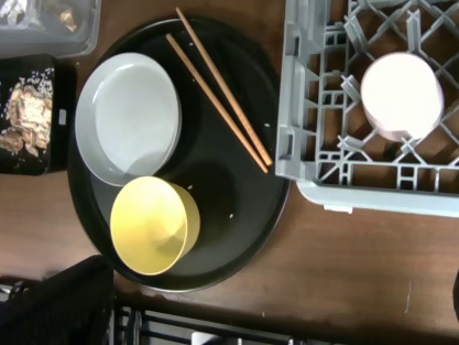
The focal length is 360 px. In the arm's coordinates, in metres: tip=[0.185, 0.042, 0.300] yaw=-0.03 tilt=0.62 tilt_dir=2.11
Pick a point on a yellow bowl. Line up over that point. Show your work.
Yellow bowl: pixel (154, 224)
Where the gripper would land: (383, 202)
Offset right in the image: about -0.307 m
Offset up in the image: about -0.042 m
Image right, in the arm's axes = (cos(yaw), sin(yaw)) = (cos(-0.03), sin(-0.03)) = (1.000, -0.030)
Image up, in the arm's axes = (-sin(yaw), cos(yaw)) = (0.030, 1.000)
Move = offset right * image right + offset up * image up = -0.307 * (1.000, -0.030) + (-0.042) * (0.030, 1.000) = (-0.308, -0.033) m
New position = tip + move = (0.185, 0.042) + (-0.308, -0.033) = (-0.123, 0.009) m
Distance to move = sqrt((-0.308)^2 + (-0.033)^2) = 0.310 m
Lined up before moving (within 0.02 m)? 0.310 >= 0.02, so no
